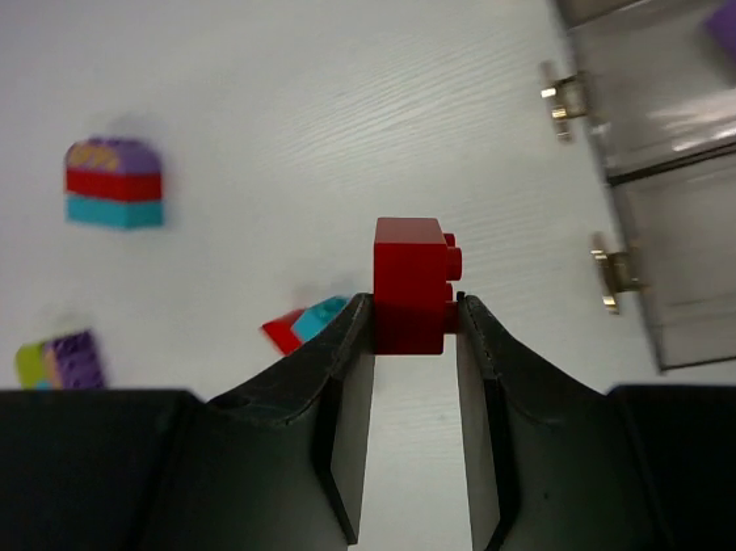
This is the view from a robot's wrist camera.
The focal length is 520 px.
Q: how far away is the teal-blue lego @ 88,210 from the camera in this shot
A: 369 mm
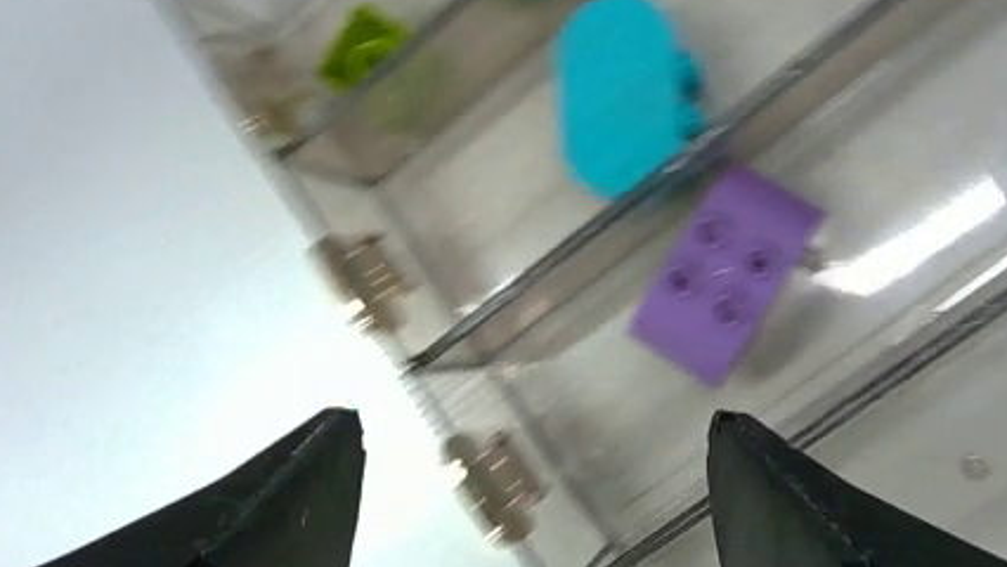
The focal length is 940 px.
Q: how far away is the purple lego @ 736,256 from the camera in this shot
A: 265 mm
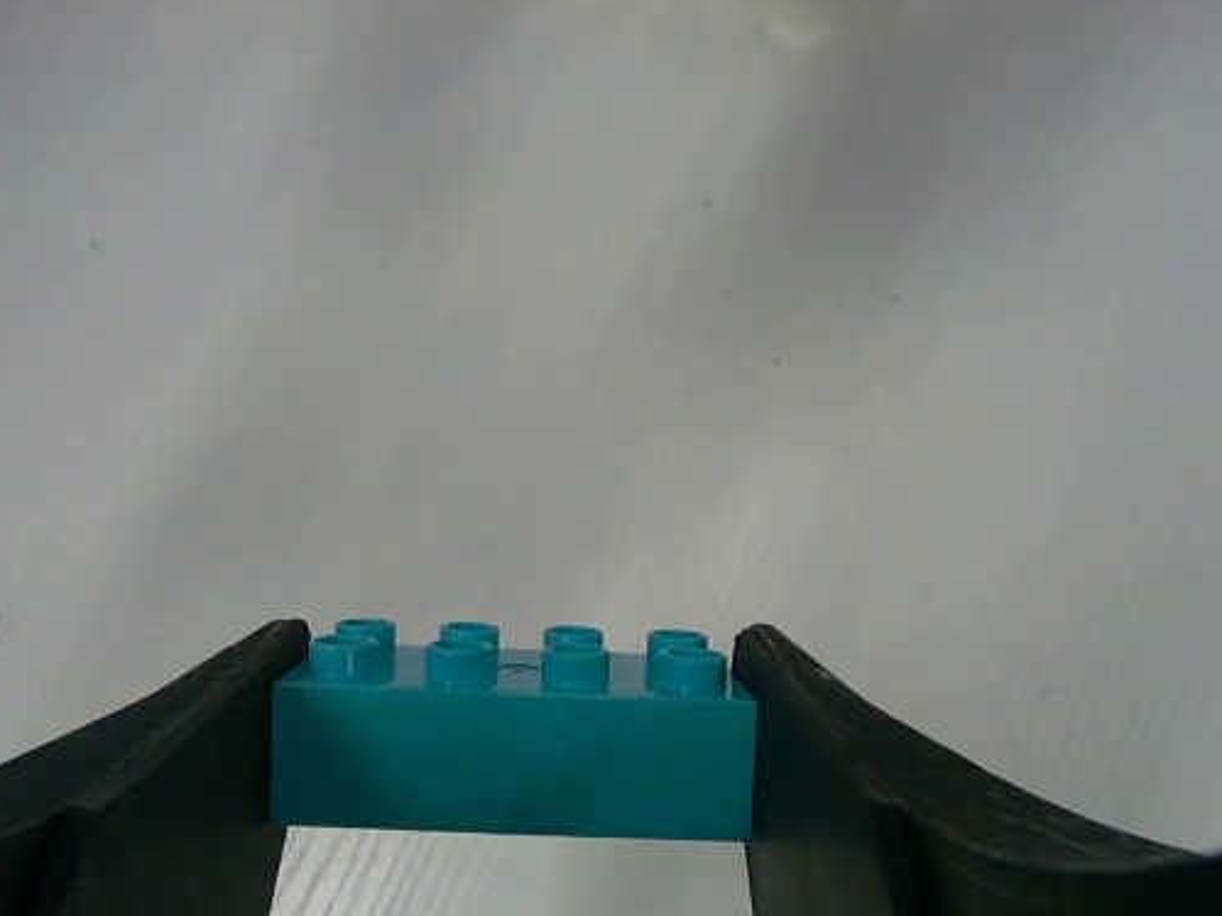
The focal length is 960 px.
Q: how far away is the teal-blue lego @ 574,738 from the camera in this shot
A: 122 mm
